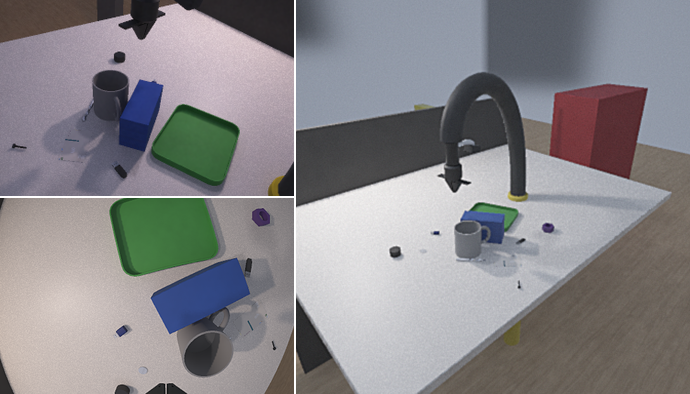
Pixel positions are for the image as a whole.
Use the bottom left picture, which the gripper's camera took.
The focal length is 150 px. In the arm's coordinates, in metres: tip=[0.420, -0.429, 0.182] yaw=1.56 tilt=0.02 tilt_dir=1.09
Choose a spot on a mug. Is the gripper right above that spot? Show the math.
Mug: at (206, 346)
Where the gripper would land: (163, 324)
Error right in the picture ≈ 0.093 m
Error up in the picture ≈ -0.050 m
Picture right, in the arm's axes = (cos(yaw), sin(yaw)) = (cos(1.56), sin(1.56)) = (0.011, 1.000)
Picture up, in the arm's axes = (-sin(yaw), cos(yaw)) = (-1.000, 0.011)
Move = error right × picture right + error up × picture up = 0.093 × (0.011, 1.000) + (-0.050) × (-1.000, 0.011) = (0.051, 0.092) m
Target = tip + move = (0.420, -0.429) + (0.051, 0.092) = (0.471, -0.337) m
Length of the move = √(0.051² + 0.092²) = 0.105 m
Lined up (within 0.02 m)? 0.105 ≥ 0.02, so no
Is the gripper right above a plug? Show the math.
Plug: at (120, 332)
Where the gripper would land: (163, 324)
Error right in the picture ≈ -0.088 m
Error up in the picture ≈ -0.011 m
Picture right, in the arm's axes = (cos(yaw), sin(yaw)) = (cos(1.56), sin(1.56)) = (0.011, 1.000)
Picture up, in the arm's axes = (-sin(yaw), cos(yaw)) = (-1.000, 0.011)
Move = error right × picture right + error up × picture up = -0.088 × (0.011, 1.000) + (-0.011) × (-1.000, 0.011) = (0.010, -0.088) m
Target = tip + move = (0.420, -0.429) + (0.010, -0.088) = (0.430, -0.517) m
Length of the move = √(0.010² + (-0.088)²) = 0.089 m
Lined up (within 0.02 m)? 0.089 ≥ 0.02, so no
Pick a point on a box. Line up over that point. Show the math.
Box: at (200, 294)
Where the gripper would land: (163, 324)
Error right in the picture ≈ 0.051 m
Error up in the picture ≈ 0.072 m
Picture right, in the arm's axes = (cos(yaw), sin(yaw)) = (cos(1.56), sin(1.56)) = (0.011, 1.000)
Picture up, in the arm's axes = (-sin(yaw), cos(yaw)) = (-1.000, 0.011)
Move = error right × picture right + error up × picture up = 0.051 × (0.011, 1.000) + 0.072 × (-1.000, 0.011) = (-0.071, 0.052) m
Target = tip + move = (0.420, -0.429) + (-0.071, 0.052) = (0.349, -0.377) m
Length of the move = √((-0.071)² + 0.052²) = 0.088 m
Lined up before the move (within 0.02 m)? 0.088 ≥ 0.02, so no
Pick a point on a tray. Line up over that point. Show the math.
Tray: at (162, 230)
Where the gripper would land: (163, 324)
Error right in the picture ≈ -0.002 m
Error up in the picture ≈ 0.190 m
Picture right, in the arm's axes = (cos(yaw), sin(yaw)) = (cos(1.56), sin(1.56)) = (0.011, 1.000)
Picture up, in the arm's axes = (-sin(yaw), cos(yaw)) = (-1.000, 0.011)
Move = error right × picture right + error up × picture up = -0.002 × (0.011, 1.000) + 0.190 × (-1.000, 0.011) = (-0.190, 0.000) m
Target = tip + move = (0.420, -0.429) + (-0.190, 0.000) = (0.230, -0.429) m
Length of the move = √((-0.190)² + 0.000²) = 0.190 m
Lined up before the move (within 0.02 m)? 0.190 ≥ 0.02, so no
